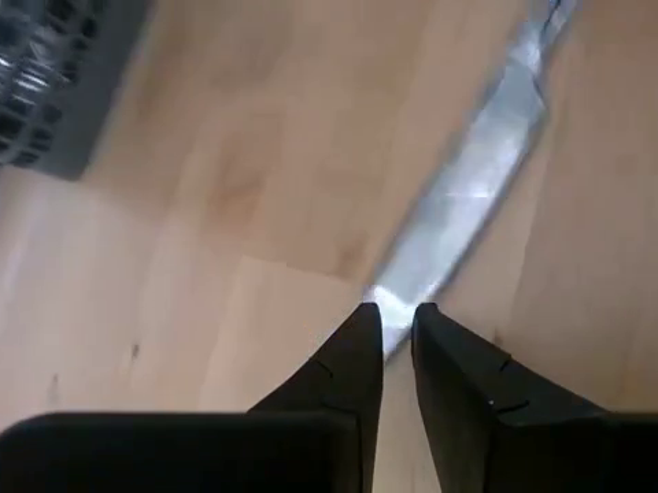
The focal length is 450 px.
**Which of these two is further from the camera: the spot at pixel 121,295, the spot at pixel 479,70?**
The spot at pixel 121,295, it's more distant.

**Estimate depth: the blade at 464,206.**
5.1 inches from the camera.

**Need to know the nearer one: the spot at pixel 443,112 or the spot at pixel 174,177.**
It looks like the spot at pixel 443,112 is nearer.

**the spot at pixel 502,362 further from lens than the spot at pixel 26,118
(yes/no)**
no

